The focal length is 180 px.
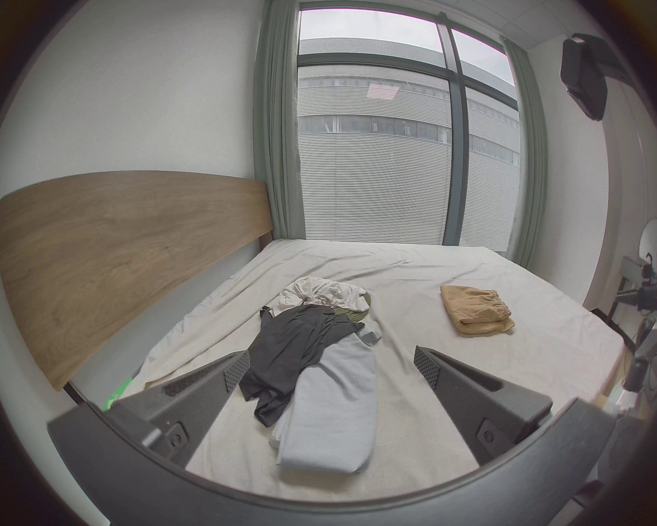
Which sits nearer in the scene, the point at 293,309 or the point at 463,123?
the point at 293,309

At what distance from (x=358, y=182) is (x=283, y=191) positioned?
607mm

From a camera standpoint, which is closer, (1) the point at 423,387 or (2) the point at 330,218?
(1) the point at 423,387

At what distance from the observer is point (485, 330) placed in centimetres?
41.6

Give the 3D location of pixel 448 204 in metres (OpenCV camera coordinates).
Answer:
(1.092, -0.529, 1.381)

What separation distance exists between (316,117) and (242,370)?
5.501 ft

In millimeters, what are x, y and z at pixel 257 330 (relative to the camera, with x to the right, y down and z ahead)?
(-203, 193, 471)

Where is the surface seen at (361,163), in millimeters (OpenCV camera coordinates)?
(275, -810, 1321)

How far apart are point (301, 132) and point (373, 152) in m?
0.61

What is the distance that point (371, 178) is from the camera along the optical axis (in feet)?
4.45

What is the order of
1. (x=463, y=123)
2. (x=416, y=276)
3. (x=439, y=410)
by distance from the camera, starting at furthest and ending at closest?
(x=463, y=123) → (x=416, y=276) → (x=439, y=410)

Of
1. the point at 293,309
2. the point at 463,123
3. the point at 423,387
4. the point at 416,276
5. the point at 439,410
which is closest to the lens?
the point at 439,410

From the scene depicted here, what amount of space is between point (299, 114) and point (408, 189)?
3.663ft

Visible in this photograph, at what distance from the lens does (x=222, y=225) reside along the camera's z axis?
76.6 cm

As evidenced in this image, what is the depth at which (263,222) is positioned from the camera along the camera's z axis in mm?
1240

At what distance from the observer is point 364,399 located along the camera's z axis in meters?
0.29

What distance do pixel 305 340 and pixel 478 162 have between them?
188.3cm

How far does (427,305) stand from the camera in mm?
588

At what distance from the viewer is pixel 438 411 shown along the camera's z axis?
0.25 m

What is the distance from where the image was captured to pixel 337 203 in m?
1.44

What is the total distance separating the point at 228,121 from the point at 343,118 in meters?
0.89

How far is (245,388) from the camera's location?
0.934ft

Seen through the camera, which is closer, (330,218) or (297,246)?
(297,246)
